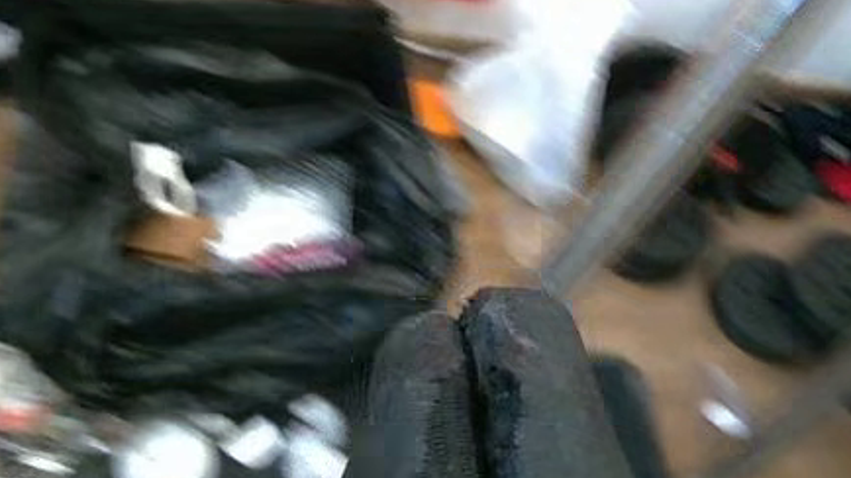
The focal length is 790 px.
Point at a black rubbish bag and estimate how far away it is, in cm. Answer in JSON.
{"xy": [222, 83], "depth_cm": 90.8}
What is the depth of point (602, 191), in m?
0.327
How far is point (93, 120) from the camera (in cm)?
87.2
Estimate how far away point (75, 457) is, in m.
0.784
